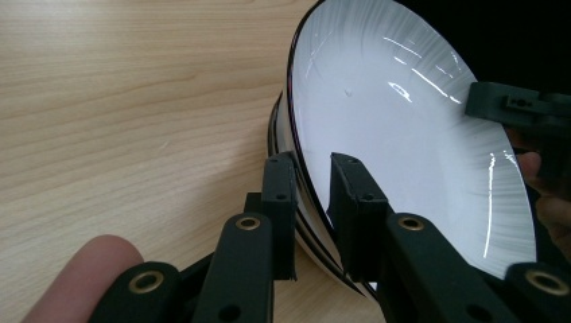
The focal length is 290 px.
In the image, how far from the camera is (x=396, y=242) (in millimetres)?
64

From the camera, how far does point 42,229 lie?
0.128 m

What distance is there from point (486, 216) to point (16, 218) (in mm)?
247

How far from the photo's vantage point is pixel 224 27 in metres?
0.258

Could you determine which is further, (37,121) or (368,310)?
(368,310)

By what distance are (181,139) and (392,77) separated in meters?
0.143

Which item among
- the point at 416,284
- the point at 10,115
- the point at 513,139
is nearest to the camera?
the point at 416,284

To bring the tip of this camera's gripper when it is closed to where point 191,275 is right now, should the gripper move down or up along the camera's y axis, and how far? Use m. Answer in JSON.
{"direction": "down", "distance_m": 0.017}

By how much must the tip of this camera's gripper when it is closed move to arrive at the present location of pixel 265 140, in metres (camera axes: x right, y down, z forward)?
(-0.024, -0.023, 0.103)

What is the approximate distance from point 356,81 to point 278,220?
0.132 metres

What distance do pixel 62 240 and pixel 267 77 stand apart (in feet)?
0.608

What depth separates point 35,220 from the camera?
5.05 inches

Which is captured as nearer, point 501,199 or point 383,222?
point 383,222

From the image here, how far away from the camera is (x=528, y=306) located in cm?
5.2

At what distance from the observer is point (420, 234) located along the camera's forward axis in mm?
65

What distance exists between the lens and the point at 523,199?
0.609 ft

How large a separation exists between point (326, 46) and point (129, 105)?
0.124m

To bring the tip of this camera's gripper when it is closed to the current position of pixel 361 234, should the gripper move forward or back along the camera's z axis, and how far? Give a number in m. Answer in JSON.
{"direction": "back", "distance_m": 0.038}

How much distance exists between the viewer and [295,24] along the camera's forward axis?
32.1 cm

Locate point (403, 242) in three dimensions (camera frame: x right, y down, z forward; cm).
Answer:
(2.5, 1.8, 6.3)

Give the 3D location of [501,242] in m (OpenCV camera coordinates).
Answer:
(0.130, 0.049, 0.174)

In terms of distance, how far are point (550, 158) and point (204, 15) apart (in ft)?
0.947

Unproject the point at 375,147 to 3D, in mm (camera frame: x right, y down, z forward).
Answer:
(52, -8, 170)

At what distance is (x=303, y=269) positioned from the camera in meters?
0.180

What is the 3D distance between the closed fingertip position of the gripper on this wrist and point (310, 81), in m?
0.072

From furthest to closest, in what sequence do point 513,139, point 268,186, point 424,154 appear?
point 513,139
point 424,154
point 268,186

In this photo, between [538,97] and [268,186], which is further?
[538,97]
